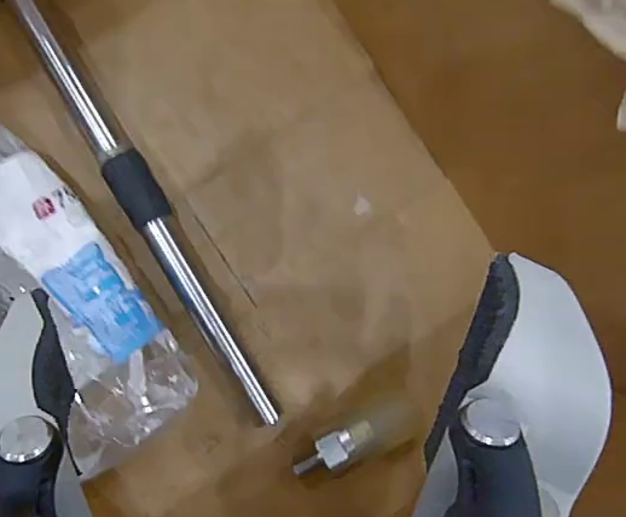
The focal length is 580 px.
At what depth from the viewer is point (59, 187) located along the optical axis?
229 millimetres

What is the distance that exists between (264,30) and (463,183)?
11.8cm

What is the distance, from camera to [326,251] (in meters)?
0.281

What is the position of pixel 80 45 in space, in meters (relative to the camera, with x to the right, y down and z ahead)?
(-0.108, -0.096, 0.260)

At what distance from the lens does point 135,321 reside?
22.8 cm

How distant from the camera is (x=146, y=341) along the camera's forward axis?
23.0 centimetres

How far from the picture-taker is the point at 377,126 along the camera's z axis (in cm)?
28.4

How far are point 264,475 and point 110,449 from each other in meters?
0.082

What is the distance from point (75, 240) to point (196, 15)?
0.397 feet

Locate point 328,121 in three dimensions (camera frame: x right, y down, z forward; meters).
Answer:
(0.004, -0.064, 0.281)

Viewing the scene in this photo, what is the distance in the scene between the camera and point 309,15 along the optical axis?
0.278 meters

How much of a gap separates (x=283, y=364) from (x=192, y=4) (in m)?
0.174

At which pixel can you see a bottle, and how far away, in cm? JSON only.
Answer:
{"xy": [5, 248], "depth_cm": 21.7}

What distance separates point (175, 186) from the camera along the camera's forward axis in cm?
26.9

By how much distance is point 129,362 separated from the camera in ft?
0.731
